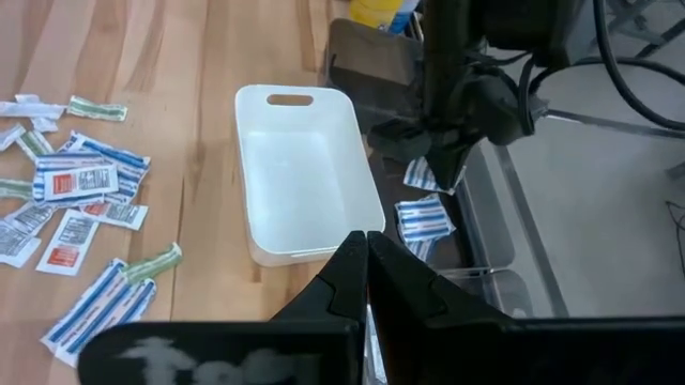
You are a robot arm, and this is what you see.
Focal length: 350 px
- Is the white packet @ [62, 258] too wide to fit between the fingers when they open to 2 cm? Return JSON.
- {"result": true}
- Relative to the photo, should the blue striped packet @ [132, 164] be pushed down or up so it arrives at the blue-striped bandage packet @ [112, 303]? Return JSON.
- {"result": "down"}
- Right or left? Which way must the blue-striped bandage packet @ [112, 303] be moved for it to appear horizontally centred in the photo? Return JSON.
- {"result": "right"}
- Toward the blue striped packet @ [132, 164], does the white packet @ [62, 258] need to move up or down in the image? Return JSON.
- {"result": "up"}
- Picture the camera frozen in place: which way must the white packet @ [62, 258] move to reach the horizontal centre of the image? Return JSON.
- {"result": "right"}
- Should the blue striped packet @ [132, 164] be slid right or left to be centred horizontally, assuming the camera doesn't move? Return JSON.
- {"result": "right"}
